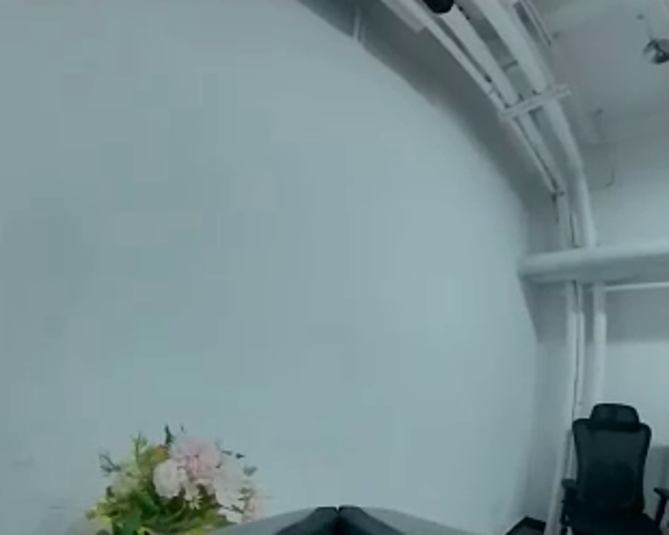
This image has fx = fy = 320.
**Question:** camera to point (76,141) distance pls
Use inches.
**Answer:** Around 22.8 inches.

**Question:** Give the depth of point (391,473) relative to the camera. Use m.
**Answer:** Around 0.975 metres.

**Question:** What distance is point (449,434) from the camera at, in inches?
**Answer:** Around 47.4 inches.

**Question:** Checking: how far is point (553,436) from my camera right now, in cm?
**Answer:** Around 174.6 centimetres.

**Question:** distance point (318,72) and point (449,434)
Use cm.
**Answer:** Around 145.5 centimetres.

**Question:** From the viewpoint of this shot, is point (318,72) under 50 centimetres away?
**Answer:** No.

